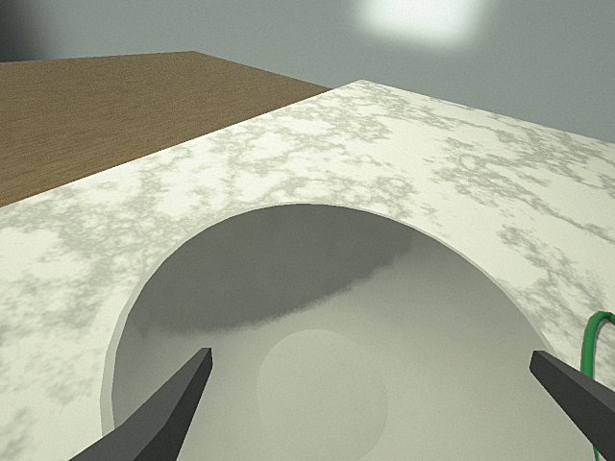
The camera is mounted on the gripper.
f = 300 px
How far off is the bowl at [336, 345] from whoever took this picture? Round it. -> 19cm or so.
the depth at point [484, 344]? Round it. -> Its depth is about 16cm.
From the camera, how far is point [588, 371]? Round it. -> The depth is 20cm.
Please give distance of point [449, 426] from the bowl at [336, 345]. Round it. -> They're about 7cm apart.
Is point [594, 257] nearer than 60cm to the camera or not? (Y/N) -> Y.
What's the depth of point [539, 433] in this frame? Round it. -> Around 12cm.
